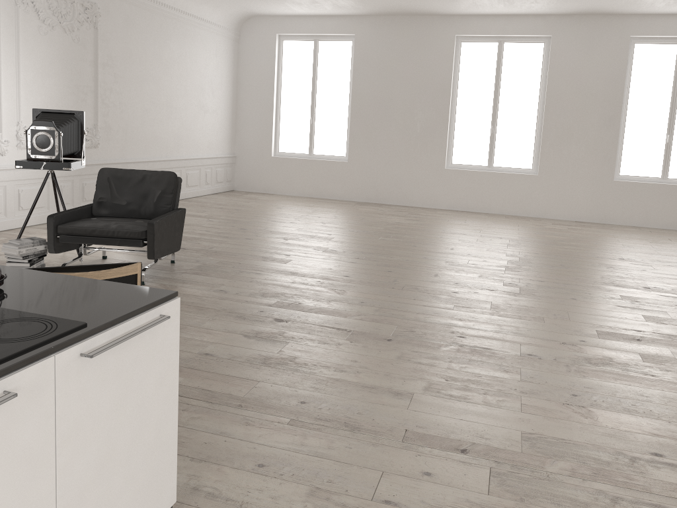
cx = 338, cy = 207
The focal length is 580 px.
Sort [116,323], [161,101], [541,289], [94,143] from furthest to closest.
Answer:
[161,101], [94,143], [541,289], [116,323]

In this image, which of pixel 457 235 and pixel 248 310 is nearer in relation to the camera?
pixel 248 310

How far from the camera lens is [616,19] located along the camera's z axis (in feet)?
34.8

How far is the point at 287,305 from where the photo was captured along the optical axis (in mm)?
4858

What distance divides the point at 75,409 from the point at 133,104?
868 cm

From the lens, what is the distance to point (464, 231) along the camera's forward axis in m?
9.23

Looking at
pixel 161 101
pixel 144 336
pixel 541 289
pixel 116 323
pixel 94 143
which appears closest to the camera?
pixel 116 323

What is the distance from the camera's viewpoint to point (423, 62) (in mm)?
11700

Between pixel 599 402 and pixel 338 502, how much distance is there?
5.98 feet

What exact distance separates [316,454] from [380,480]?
0.33m

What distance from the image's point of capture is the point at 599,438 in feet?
9.68

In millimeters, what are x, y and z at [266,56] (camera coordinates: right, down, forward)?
(-1568, -3261, 12657)

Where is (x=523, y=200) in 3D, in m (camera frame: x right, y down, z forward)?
(3.61, -0.13, 11.43)

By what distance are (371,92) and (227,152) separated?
3.40 m

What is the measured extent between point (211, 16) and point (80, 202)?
490 centimetres

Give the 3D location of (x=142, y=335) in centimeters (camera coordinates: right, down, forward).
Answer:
(-61, 40, 183)

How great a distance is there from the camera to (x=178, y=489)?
2351 mm

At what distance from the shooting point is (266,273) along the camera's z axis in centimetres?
589

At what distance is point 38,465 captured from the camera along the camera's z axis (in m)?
1.45

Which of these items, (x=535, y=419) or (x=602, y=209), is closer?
(x=535, y=419)

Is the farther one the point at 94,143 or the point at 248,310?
the point at 94,143

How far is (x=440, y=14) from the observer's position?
11450 millimetres

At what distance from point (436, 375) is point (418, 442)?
831 mm
